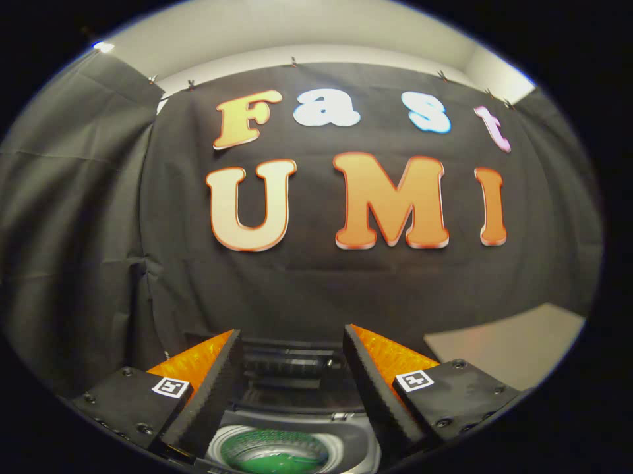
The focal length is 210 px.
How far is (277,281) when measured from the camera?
2.042ft

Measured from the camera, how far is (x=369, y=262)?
59.9 centimetres

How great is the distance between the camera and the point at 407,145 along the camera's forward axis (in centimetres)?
60.1

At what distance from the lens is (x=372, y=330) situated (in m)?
0.587

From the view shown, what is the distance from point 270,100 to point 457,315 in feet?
3.769

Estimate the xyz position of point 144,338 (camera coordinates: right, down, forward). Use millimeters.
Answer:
(-672, 473, 534)

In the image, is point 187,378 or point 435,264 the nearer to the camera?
point 187,378

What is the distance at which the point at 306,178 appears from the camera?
0.628m

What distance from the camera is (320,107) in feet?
2.103

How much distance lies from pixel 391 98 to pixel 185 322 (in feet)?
4.217

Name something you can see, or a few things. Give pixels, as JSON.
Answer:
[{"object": "washing machine", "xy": [351, 432]}, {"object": "raised lid", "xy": [285, 363]}]

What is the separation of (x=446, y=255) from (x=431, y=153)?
0.391 m

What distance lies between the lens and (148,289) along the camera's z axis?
0.622m

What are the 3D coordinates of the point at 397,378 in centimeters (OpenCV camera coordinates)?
(4.0, 7.3, 6.9)

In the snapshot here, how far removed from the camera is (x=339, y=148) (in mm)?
623

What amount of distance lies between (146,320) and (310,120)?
3.558 ft

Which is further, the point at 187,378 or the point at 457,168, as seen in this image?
the point at 457,168
